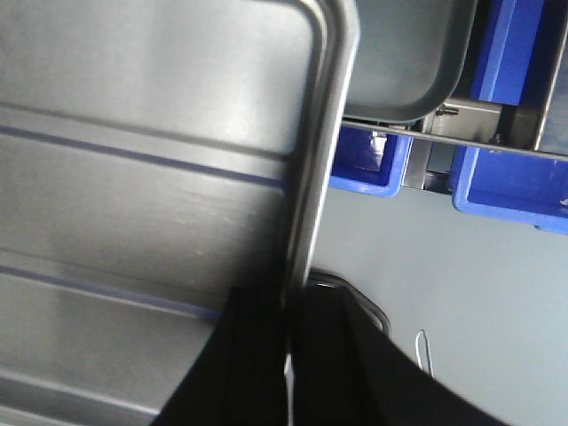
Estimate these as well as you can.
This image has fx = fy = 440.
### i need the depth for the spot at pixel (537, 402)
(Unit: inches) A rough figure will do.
39 inches

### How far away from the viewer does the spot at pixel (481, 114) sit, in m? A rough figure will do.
0.28 meters

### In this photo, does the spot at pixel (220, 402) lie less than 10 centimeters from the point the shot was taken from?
Yes

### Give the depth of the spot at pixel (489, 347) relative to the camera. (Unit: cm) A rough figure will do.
94 centimeters

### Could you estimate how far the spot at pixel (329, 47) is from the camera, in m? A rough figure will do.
0.11 meters

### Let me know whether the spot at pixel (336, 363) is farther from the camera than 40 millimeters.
Yes

